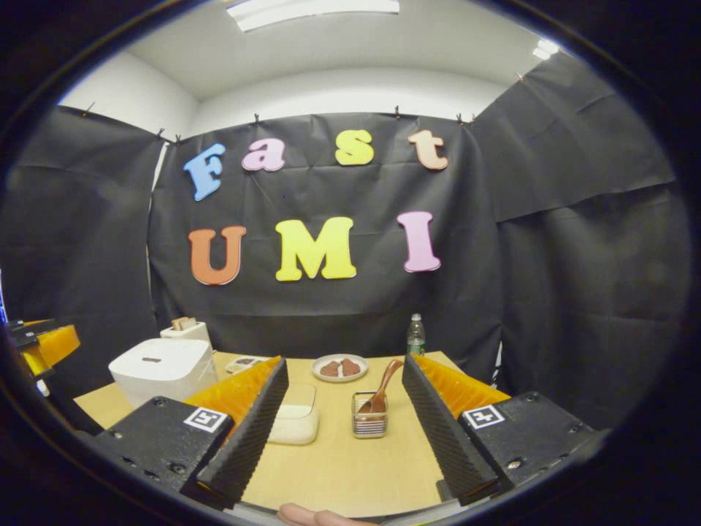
Q1. Compute the depth of the wooden spoon located at (380, 391) in camera coordinates.
A1. 46.7cm.

Q2. Give me the direct distance from the wooden spoon located at (380, 391) to the chopstick holder located at (371, 424).
A2. 9.7cm.

Q3. If I'm looking through this camera, how far away is the chopstick holder located at (371, 424)?
A3. 39.0cm.

